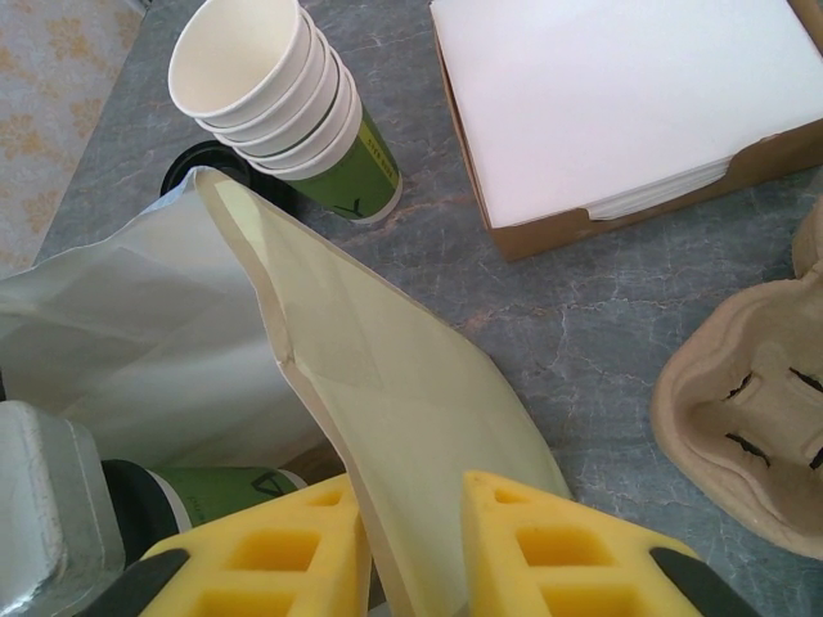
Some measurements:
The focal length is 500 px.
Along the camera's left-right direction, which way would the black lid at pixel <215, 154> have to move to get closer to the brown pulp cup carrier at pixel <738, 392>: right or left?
right
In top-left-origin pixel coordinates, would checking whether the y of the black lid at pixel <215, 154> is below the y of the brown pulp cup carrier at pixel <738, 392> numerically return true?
yes
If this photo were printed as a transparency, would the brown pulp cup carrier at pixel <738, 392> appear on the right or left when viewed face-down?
left
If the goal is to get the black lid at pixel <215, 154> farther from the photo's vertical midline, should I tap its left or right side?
right
